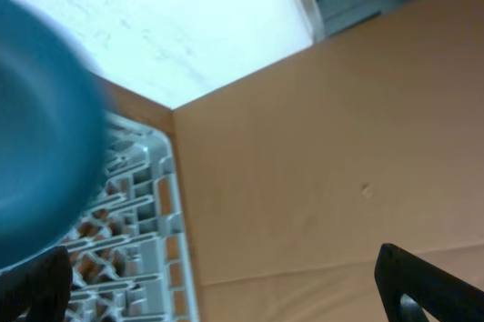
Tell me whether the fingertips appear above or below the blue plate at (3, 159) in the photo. Below
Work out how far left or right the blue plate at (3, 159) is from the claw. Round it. Left: 18 cm
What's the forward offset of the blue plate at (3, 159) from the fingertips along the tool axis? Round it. 14 cm
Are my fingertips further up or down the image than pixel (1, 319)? Up
